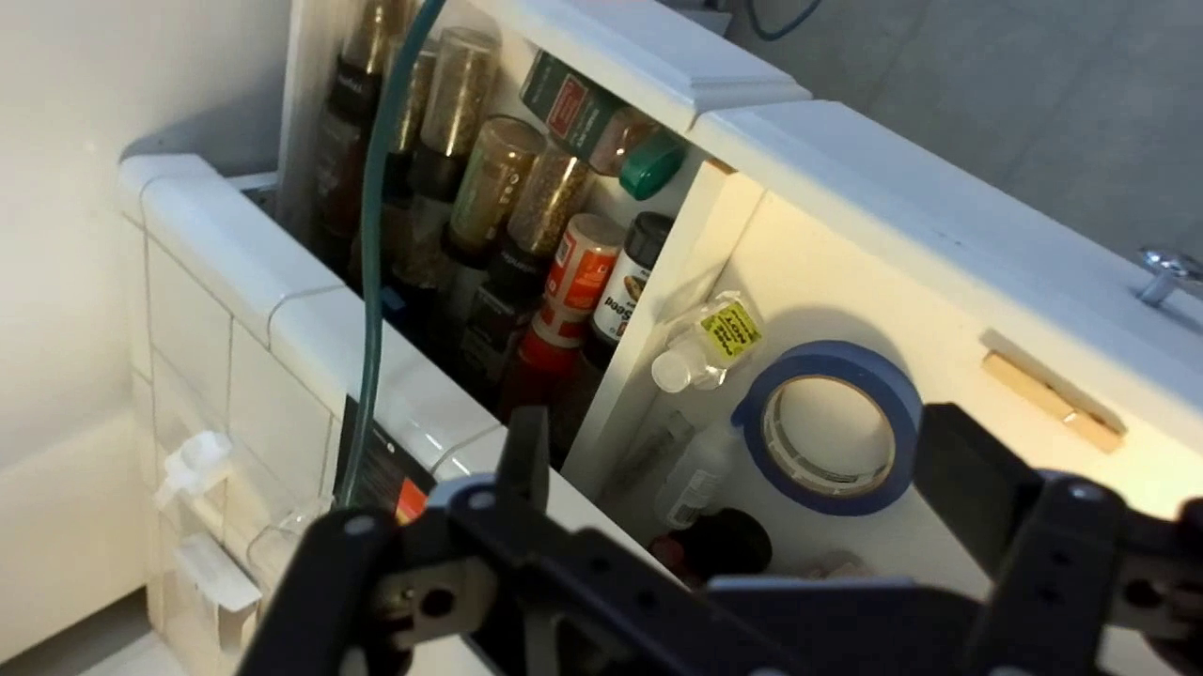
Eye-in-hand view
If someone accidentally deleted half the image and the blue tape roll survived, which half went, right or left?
left

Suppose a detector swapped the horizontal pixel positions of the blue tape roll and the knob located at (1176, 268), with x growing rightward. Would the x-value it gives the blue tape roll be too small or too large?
too large

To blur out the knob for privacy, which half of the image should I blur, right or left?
right

